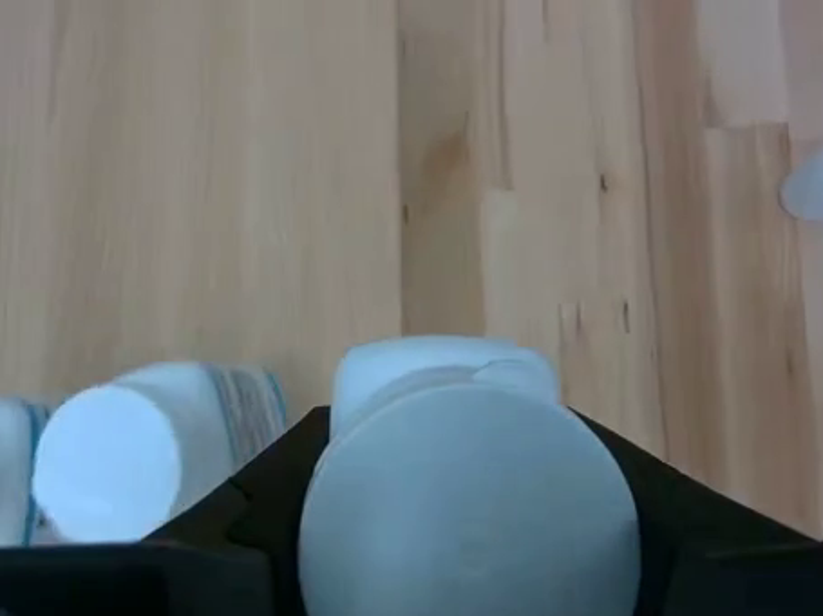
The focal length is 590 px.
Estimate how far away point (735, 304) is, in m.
0.327
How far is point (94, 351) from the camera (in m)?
0.232
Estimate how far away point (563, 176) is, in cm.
35.1
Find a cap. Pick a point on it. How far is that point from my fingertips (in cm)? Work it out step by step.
Where the fingertips would meet: pixel (432, 433), depth ~ 11.0 cm
Cap: pixel (471, 517), depth ~ 6.9 cm
Forward = object depth - fingertip depth = 6.9 - 11.0 = -4.1 cm
Right of the fingertips ~ 0.1 cm
Down from the fingertips ~ 0.3 cm
Total distance = sqrt(forward**2 + right**2 + down**2) = sqrt((-4.1)**2 + 0.1**2 + 0.3**2) = 4.1 cm
